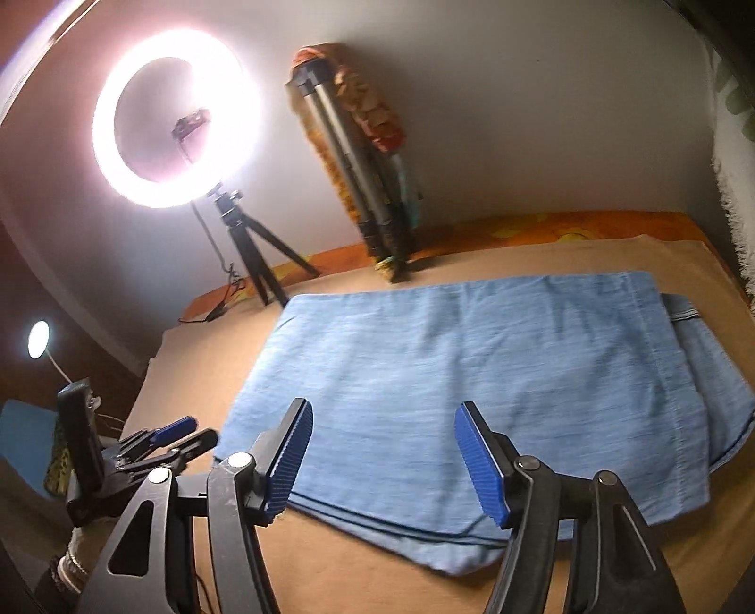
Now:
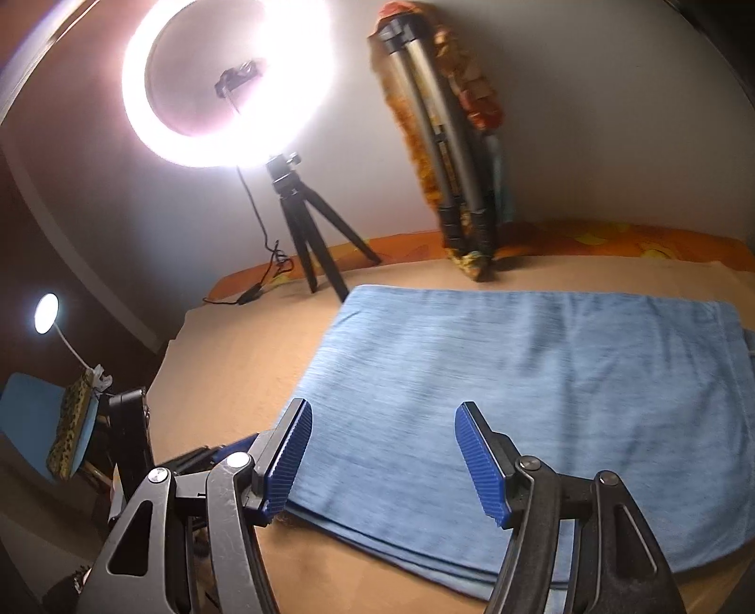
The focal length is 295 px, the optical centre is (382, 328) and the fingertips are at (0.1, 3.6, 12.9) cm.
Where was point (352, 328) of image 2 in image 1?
[288, 331]
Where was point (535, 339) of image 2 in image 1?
[432, 325]
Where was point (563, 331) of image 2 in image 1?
[457, 316]
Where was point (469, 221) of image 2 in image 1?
[383, 231]
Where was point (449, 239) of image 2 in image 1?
[371, 249]
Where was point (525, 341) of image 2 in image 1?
[422, 328]
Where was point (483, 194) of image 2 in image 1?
[391, 206]
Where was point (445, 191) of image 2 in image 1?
[361, 208]
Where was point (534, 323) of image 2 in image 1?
[432, 312]
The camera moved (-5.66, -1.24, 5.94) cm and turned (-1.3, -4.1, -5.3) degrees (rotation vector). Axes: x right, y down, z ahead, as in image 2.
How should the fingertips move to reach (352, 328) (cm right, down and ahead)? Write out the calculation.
Same point in image 1: (288, 331)
Lens distortion: too large to triangulate
Depth ~ 29.5 cm
Right of the camera = (x - centre x) * depth / focal length = (352 - 382) * 29.5 / 295 = -3.0 cm
Down from the camera = (y - centre y) * depth / focal length = (328 - 328) * 29.5 / 295 = 0.0 cm
From the fingertips = (right, down, depth) - fingertips = (-3.0, 0.0, 29.5) - (0.1, 3.6, 12.9) = (-3.1, -3.6, 16.6) cm
Between the fingers? no
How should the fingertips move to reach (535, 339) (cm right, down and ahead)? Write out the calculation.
Same point in image 1: (432, 325)
Lens distortion: too large to triangulate
Depth ~ 21.4 cm
Right of the camera ~ 12.4 cm
Down from the camera ~ 0.8 cm
From the fingertips = (right, down, depth) - fingertips = (12.4, 0.8, 21.4) - (0.1, 3.6, 12.9) = (12.3, -2.8, 8.5) cm
Between the fingers? no
